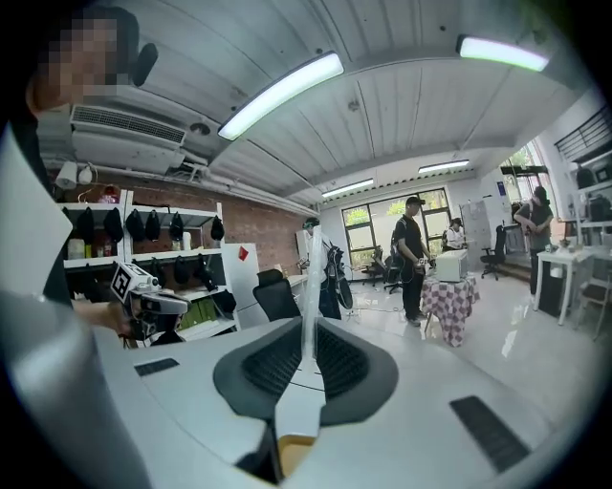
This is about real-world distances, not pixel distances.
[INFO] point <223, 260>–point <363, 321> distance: 7.8ft
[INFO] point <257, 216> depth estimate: 10.4ft
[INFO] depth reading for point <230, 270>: 5.5ft
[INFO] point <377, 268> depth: 14.0ft
